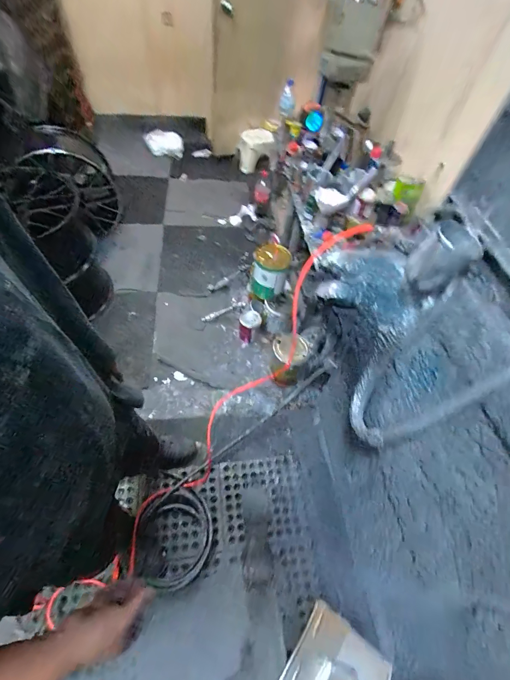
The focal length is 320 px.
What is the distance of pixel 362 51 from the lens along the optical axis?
52.72 inches

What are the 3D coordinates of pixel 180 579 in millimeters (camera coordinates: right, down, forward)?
(-246, 792, 1049)

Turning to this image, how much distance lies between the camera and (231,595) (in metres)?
1.035

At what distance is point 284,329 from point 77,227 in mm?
1114

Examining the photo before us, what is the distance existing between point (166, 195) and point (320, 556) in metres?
2.212

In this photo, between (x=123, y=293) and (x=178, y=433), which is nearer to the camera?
(x=178, y=433)

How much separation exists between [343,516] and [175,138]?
2.697m

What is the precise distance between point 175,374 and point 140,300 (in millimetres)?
495

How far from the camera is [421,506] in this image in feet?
2.400

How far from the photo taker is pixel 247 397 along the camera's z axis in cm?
142.7

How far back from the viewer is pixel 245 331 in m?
1.661

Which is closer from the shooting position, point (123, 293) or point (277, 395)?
point (277, 395)

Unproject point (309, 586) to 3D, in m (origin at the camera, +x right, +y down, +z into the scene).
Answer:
(0.180, 0.820, 1.056)

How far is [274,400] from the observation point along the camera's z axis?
54.63 inches

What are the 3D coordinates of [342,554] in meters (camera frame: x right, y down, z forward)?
(0.299, 0.733, 1.085)

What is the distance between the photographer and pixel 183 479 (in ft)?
4.009

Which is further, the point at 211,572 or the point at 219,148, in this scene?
the point at 219,148

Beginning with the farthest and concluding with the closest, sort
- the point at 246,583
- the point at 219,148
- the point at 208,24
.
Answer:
the point at 219,148 → the point at 208,24 → the point at 246,583

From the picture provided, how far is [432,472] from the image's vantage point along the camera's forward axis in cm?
69.2

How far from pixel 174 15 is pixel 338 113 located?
94.0 centimetres

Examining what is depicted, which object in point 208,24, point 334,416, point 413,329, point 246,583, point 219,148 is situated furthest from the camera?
point 219,148

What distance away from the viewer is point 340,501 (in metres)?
1.176

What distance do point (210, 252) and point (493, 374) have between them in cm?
165.4
